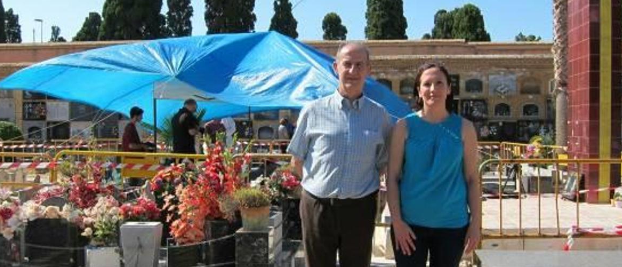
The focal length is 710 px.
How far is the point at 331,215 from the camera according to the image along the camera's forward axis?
3493 millimetres

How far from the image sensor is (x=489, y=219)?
9643 mm

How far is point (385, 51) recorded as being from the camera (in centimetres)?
3140

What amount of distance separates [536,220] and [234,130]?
267 inches

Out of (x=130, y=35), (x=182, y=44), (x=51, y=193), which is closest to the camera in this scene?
(x=51, y=193)

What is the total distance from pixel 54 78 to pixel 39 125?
1656cm

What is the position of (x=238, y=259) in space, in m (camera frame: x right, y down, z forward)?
(-0.48, 0.83, 4.73)

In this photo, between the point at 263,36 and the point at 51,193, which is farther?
the point at 263,36

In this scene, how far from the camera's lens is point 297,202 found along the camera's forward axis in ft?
20.5

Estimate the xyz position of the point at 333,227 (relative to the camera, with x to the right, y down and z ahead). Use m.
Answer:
(0.11, 0.46, 3.51)

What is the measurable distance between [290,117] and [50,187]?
1811 centimetres

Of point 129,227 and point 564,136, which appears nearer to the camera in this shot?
point 129,227

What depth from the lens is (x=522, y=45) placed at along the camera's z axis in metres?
31.6

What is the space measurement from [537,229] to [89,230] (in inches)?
204

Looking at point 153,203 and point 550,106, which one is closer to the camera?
point 153,203

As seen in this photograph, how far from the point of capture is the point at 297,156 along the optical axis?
3.64 m

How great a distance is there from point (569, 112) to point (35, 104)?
65.3ft

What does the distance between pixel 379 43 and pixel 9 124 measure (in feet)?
51.3

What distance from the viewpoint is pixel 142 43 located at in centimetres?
967

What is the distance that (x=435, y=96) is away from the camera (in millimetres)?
3370

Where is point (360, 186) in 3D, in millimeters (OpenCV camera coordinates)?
(243, 258, 3484)

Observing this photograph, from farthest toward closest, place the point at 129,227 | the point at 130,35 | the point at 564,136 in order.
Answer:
the point at 130,35 → the point at 564,136 → the point at 129,227

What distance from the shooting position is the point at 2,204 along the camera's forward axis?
5146mm
